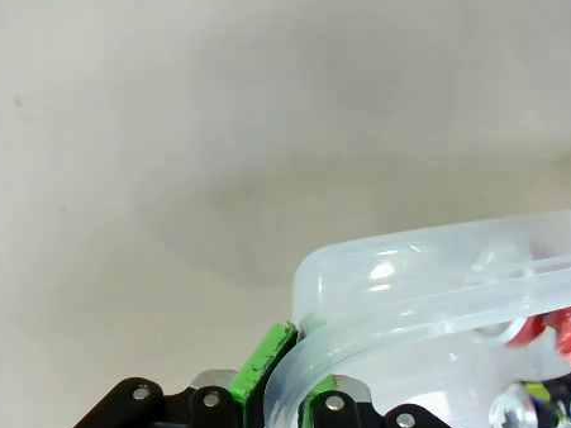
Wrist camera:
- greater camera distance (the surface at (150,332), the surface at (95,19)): the surface at (150,332)
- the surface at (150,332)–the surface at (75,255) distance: 9 cm
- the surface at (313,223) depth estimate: 35 cm
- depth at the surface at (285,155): 33 cm
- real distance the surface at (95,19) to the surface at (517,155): 35 cm
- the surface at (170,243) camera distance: 34 cm
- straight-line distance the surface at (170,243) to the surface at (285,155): 11 cm
